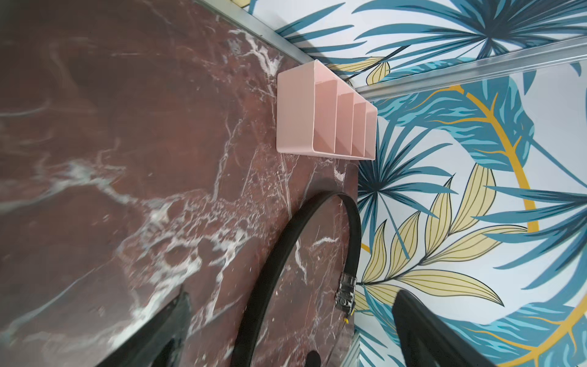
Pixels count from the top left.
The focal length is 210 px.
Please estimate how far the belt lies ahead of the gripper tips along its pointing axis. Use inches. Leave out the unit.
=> 5.3
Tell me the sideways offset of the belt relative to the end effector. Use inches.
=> 1.8 left
